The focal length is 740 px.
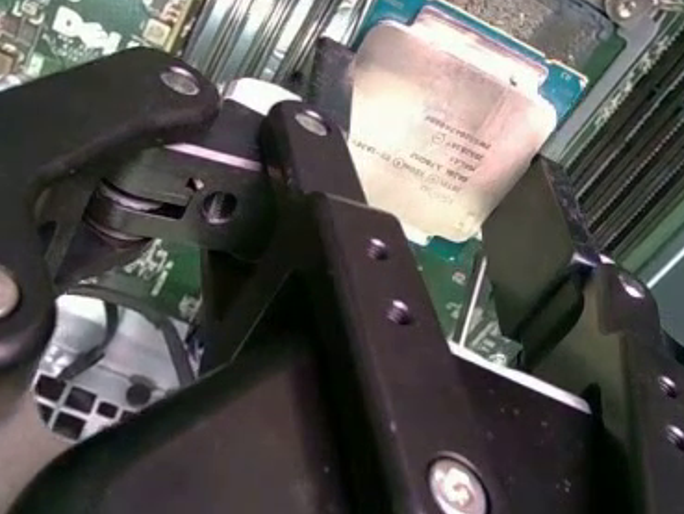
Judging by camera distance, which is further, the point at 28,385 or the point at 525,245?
the point at 525,245

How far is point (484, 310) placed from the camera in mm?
270

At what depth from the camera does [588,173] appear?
0.743 feet

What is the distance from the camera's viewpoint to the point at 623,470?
8.0 cm

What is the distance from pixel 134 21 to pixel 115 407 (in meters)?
0.174

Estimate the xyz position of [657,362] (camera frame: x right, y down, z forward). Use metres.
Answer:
(0.043, 0.014, 0.099)

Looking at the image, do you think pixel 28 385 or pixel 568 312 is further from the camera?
pixel 568 312

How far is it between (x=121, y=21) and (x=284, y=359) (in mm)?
165

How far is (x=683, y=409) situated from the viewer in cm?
9.2

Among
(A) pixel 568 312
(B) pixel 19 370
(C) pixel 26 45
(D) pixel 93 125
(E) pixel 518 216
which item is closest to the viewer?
(B) pixel 19 370

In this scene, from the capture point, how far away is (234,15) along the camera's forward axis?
204 mm

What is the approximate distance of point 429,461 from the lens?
0.064 m

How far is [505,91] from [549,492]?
8.3 cm

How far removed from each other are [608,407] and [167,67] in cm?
7.6

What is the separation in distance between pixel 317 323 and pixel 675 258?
196 mm

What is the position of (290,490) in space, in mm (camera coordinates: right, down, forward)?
(-4, 20, 65)

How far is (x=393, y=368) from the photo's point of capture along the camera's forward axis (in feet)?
0.236

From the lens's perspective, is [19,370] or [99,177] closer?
[19,370]

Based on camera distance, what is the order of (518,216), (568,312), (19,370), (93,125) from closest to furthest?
(19,370) → (93,125) → (568,312) → (518,216)

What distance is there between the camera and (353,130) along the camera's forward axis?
14.5 centimetres

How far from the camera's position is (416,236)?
0.162 m

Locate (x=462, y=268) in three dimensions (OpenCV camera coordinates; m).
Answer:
(0.042, 0.004, 0.259)

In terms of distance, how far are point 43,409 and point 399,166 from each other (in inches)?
8.50
